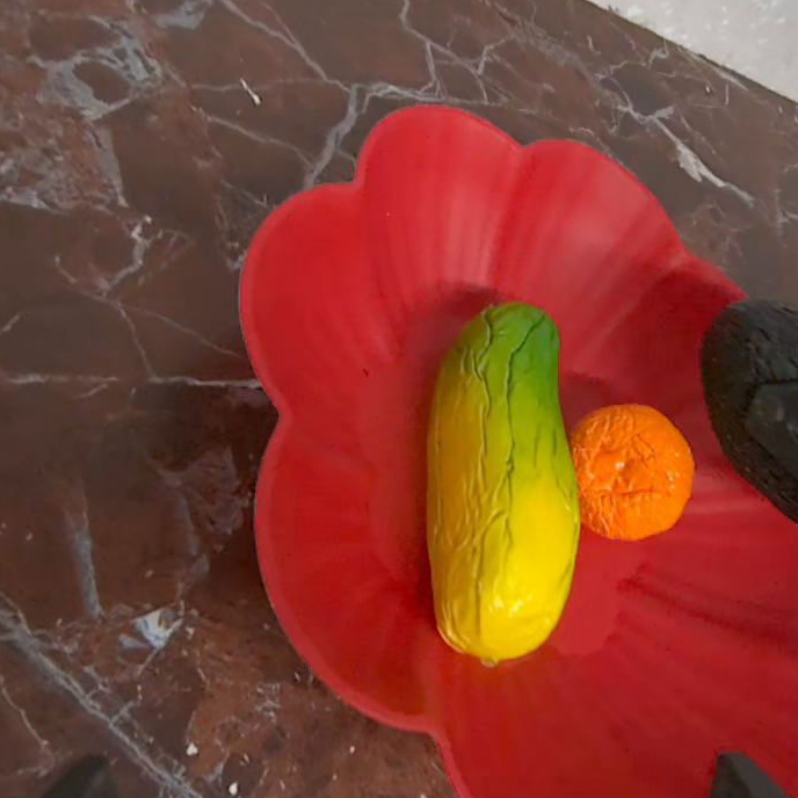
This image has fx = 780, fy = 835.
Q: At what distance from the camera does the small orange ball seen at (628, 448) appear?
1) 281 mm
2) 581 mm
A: 1) 281 mm
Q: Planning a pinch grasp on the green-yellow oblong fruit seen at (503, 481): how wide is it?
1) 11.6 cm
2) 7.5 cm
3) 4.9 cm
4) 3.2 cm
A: 3) 4.9 cm
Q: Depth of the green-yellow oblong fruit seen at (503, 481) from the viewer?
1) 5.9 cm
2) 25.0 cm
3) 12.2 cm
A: 2) 25.0 cm
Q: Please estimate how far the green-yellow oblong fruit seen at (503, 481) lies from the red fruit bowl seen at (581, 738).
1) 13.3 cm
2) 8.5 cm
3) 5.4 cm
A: 2) 8.5 cm
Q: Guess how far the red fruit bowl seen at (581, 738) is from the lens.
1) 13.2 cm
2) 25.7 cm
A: 2) 25.7 cm
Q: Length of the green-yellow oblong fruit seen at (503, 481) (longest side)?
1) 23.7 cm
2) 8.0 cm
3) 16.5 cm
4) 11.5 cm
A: 4) 11.5 cm
